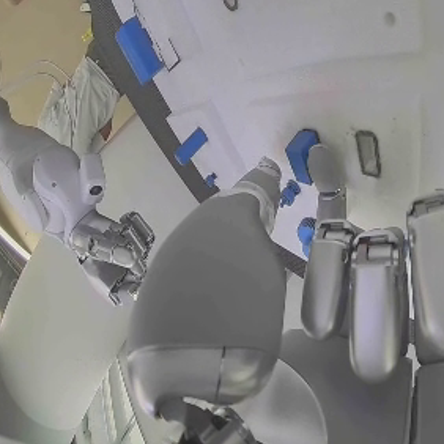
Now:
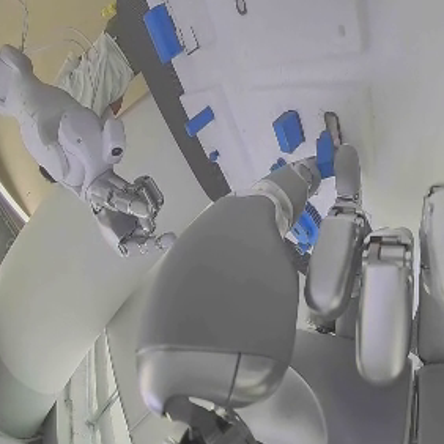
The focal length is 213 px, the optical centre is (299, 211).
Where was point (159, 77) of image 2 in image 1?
[143, 98]
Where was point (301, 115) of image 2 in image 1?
[322, 135]
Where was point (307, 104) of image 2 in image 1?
[331, 121]
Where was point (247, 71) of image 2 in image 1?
[244, 83]
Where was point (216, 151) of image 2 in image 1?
[213, 174]
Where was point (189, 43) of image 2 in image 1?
[169, 57]
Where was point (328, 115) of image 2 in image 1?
[361, 135]
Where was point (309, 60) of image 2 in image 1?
[334, 63]
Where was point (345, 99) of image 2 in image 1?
[389, 115]
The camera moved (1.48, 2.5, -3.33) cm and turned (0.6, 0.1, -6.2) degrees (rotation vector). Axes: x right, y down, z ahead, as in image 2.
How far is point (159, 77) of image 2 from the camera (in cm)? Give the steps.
Match in image 1: (143, 98)
Lens distortion: too large to triangulate
Estimated depth ≈ 40.0 cm
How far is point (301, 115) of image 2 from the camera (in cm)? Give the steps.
Match in image 1: (322, 135)
Lens distortion: too large to triangulate
Estimated depth ≈ 15.0 cm
